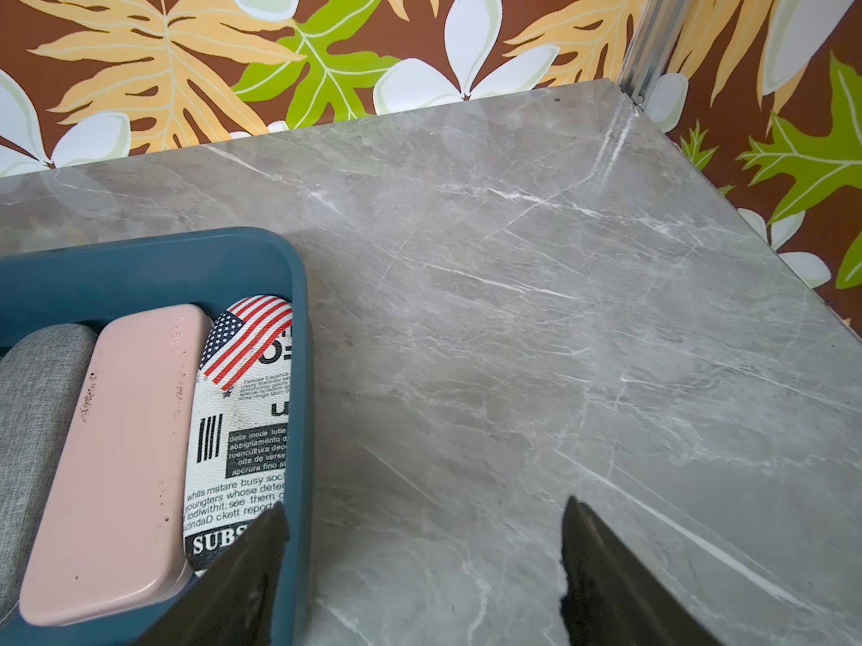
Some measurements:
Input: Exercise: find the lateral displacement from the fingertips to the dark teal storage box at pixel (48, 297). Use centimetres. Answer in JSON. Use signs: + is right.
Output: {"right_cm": -25.1}
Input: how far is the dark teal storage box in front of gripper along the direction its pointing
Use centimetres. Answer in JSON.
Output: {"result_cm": 16.2}
